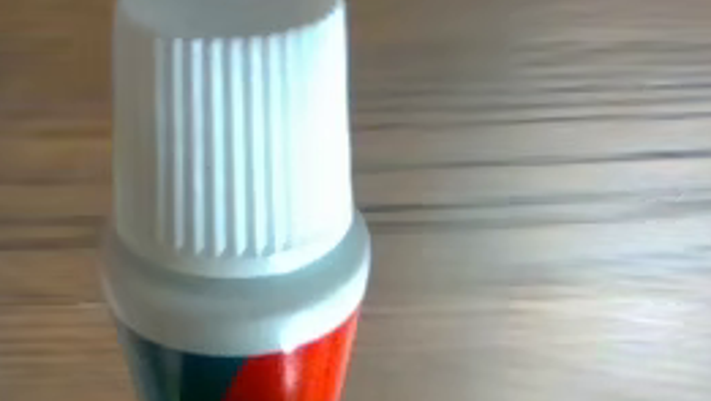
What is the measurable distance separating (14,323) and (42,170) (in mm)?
30

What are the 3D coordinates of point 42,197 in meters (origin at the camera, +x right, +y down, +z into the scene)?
(-0.052, 0.000, 0.142)

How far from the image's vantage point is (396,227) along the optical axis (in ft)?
0.540

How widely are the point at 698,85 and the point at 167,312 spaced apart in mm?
135

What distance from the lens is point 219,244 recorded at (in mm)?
60

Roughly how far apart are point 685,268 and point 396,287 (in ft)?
0.202

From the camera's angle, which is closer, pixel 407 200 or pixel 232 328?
pixel 232 328

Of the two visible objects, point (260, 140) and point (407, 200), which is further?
point (407, 200)

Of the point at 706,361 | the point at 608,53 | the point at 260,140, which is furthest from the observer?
the point at 706,361

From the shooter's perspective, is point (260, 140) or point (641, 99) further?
point (641, 99)

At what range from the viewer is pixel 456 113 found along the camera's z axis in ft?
0.515

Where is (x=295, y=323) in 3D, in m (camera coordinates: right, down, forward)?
(-0.004, 0.008, 0.062)

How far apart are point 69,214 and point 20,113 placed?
2.0 cm

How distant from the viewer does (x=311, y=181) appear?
6.2 centimetres

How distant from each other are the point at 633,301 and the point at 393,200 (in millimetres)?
60

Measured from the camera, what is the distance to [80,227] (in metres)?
0.146

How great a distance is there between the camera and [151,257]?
62mm

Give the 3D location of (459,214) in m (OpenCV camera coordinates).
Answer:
(0.018, 0.002, 0.167)

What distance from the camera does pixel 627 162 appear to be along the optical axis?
172mm

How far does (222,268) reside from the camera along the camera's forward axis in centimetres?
6.1

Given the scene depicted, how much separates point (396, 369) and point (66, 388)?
0.209ft

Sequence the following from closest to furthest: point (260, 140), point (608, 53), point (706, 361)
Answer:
point (260, 140) → point (608, 53) → point (706, 361)

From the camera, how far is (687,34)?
0.163 m
